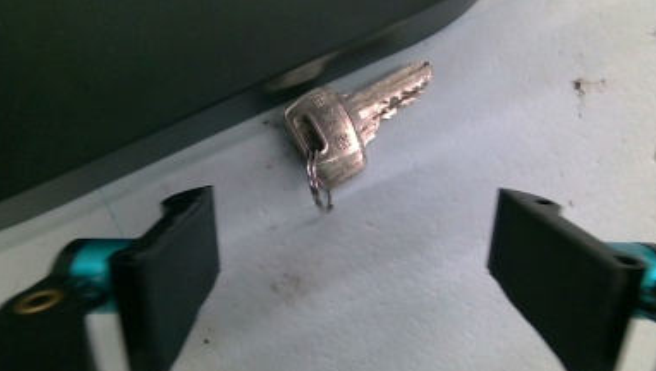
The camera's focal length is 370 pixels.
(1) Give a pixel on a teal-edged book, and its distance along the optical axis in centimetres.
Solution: Not found.
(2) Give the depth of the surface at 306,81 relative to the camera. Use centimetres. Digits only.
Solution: 11.7
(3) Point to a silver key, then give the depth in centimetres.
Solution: 351,121, 12.0 cm
